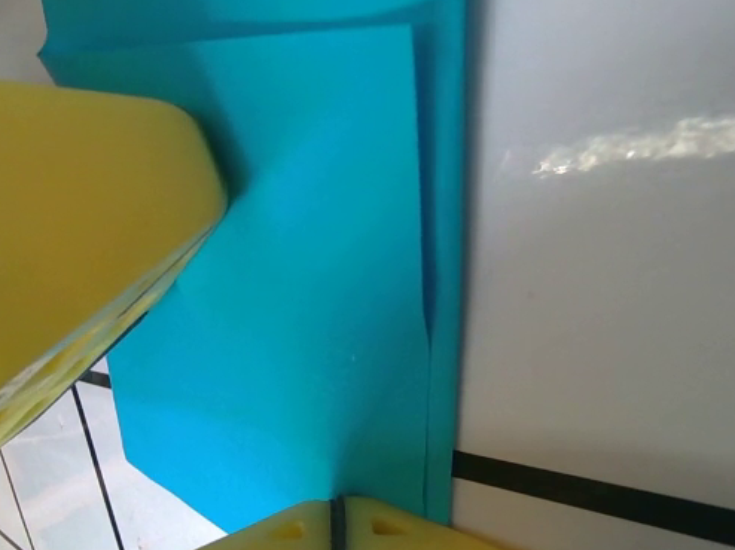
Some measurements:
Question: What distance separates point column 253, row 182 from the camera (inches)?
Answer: 3.2 in.

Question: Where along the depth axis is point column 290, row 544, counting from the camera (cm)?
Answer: 7.2 cm.

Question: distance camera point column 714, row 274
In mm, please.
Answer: 52 mm.

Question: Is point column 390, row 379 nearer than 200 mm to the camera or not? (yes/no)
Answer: Yes.

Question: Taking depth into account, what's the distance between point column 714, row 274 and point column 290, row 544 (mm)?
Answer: 56 mm.

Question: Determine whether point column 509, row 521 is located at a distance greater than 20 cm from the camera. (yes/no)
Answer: No.

